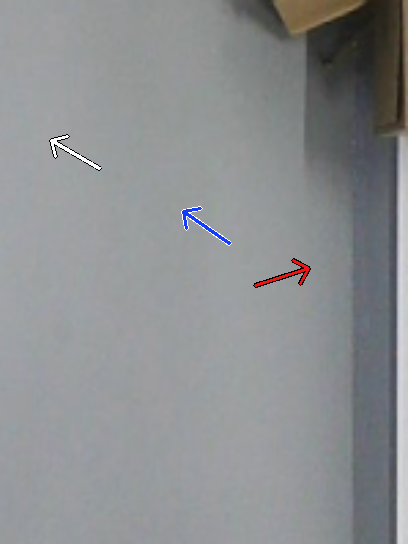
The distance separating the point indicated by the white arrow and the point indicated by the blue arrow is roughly 0.4 m.
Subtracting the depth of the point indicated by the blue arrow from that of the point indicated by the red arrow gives 0.4 m.
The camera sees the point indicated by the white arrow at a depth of 1.4 m.
